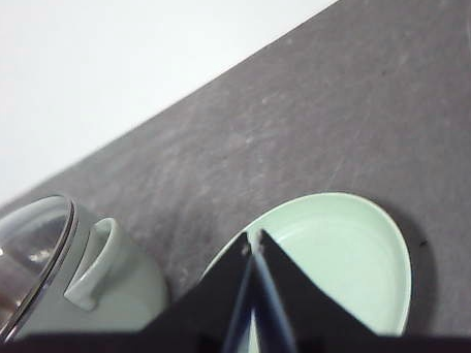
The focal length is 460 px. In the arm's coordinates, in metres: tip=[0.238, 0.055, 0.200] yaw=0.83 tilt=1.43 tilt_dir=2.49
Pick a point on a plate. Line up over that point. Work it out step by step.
Plate: pixel (347, 245)
Where the gripper would land: below the image
Error right in the image: about -0.019 m
Error up in the image: about 0.178 m
Image right, in the arm's axes = (cos(yaw), sin(yaw)) = (cos(0.83), sin(0.83)) = (0.675, 0.738)
Image up, in the arm's axes = (-sin(yaw), cos(yaw)) = (-0.738, 0.675)
Move = error right * image right + error up * image up = -0.019 * (0.675, 0.738) + 0.178 * (-0.738, 0.675) = (-0.144, 0.106) m
Goal = tip + move = (0.238, 0.055) + (-0.144, 0.106) = (0.094, 0.161) m
Distance to move = sqrt((-0.144)^2 + 0.106^2) = 0.179 m
Lined up already (within 0.02 m)? 0.179 >= 0.02, so no
